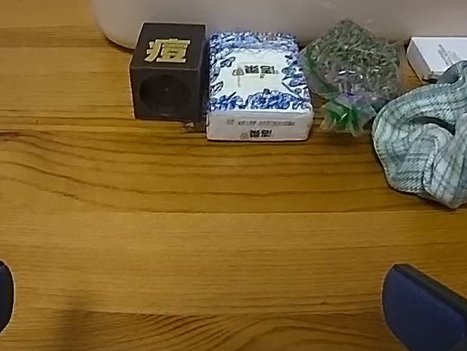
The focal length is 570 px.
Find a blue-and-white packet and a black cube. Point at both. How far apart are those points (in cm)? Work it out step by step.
Blue-and-white packet: pixel (258, 96), depth ≈ 25.6 cm
Black cube: pixel (169, 81), depth ≈ 26.3 cm
Difference across the image ≈ 4.1 cm
Depth difference = 26.3 - 25.6 = 0.7 cm
Straight-line distance = √(difference across the image² + depth difference²) = √(4.1² + 0.7²) = 4.2 cm
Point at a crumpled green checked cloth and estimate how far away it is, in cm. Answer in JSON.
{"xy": [465, 142], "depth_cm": 20.9}
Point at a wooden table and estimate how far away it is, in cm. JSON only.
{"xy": [124, 214], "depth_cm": 23.5}
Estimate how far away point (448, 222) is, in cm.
22.8
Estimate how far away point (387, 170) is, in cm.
24.2
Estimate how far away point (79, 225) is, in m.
0.231
